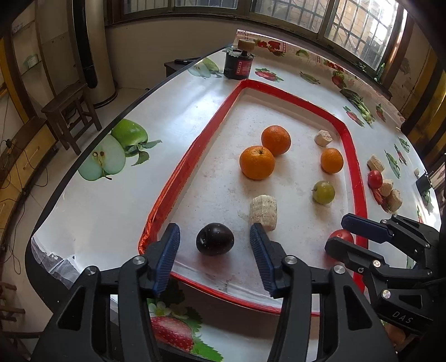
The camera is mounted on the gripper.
What width must the gripper clear to close on the dark plum located at (x=214, y=238)?
a. 3 cm
b. 1 cm
Answer: a
Which one's further back, the red tray located at (x=178, y=172) or the dark plum located at (x=214, y=238)?
a. the red tray
b. the dark plum
Answer: a
Measure how far the dark plum located at (x=214, y=238) and the red tray located at (x=178, y=172) are from each other.
a. 4 cm
b. 13 cm
c. 9 cm
d. 6 cm
Answer: d
